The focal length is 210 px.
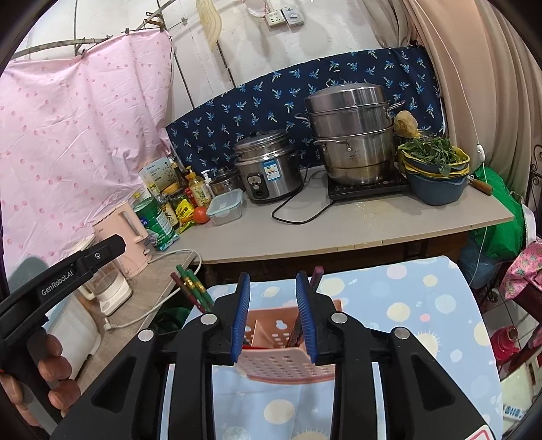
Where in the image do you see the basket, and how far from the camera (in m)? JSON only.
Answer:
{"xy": [285, 362], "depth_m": 0.232}

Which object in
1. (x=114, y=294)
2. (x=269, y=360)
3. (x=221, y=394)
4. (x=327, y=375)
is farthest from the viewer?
(x=114, y=294)

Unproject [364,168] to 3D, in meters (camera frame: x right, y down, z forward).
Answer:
(0.284, -0.183, 0.589)

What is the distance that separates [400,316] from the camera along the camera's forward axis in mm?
313

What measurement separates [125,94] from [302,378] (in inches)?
49.68

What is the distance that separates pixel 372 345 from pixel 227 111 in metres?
1.092

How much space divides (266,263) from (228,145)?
720 millimetres

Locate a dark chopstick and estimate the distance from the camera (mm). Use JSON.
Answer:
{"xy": [317, 276], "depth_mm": 172}

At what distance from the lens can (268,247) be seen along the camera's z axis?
592 millimetres

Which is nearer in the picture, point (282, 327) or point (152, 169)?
point (282, 327)

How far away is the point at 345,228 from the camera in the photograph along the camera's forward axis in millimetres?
553

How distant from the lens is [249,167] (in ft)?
2.504

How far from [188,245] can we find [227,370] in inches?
20.95

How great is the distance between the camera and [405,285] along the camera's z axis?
0.365m

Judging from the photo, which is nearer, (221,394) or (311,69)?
(221,394)

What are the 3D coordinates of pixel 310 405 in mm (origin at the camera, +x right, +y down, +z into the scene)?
(60, 280, 237)

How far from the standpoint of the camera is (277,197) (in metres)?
0.808

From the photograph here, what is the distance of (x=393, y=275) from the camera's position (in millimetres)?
399

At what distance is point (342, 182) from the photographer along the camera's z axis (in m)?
0.670
